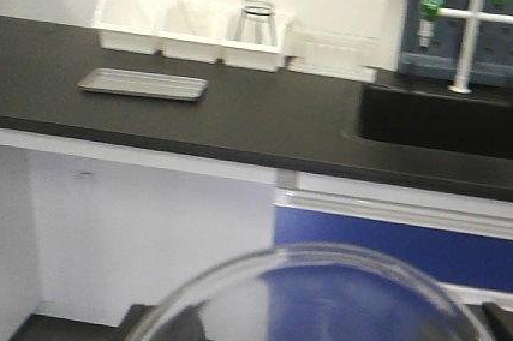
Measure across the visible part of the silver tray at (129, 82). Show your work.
Real size: about 24.0 cm
Opposite edges: (83, 78), (203, 89)
Size in the image = sqrt((203 - 83)^2 + (89 - 78)^2) = 121 px
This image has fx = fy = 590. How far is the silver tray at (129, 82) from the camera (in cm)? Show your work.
Depth = focal length * real size / size in the image = 590 * 24.0 / 121 = 117.0 cm
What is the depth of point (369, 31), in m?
1.615
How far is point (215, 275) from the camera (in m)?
0.114
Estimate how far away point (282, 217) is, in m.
1.046
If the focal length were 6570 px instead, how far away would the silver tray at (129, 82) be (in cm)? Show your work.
Depth = focal length * real size / size in the image = 6570 * 24.0 / 121 = 1303.1 cm
